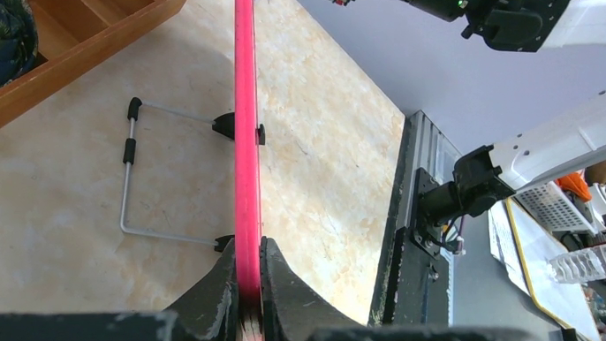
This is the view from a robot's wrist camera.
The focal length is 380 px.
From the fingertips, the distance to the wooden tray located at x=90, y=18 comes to 13 in.
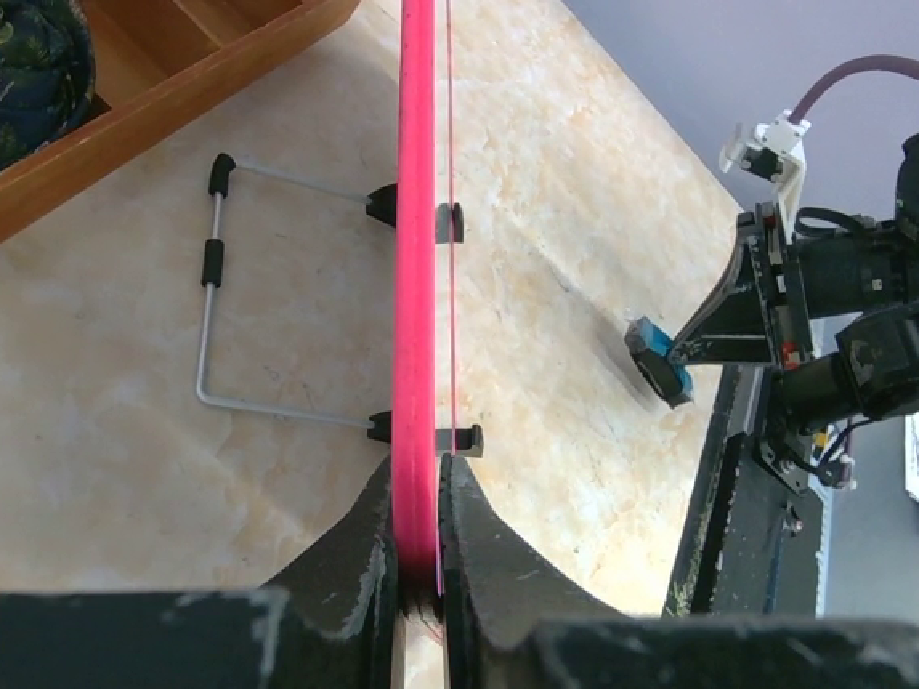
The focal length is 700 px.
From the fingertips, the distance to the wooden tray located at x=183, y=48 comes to 14 in.
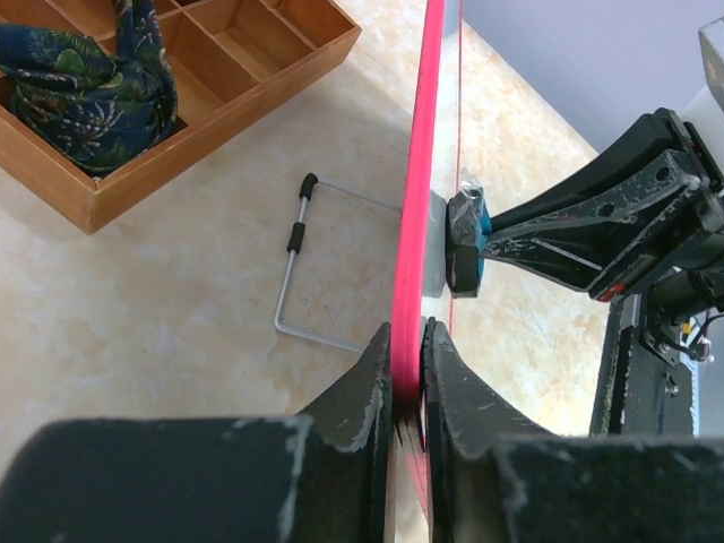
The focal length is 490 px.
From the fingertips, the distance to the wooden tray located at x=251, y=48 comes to 17 in.
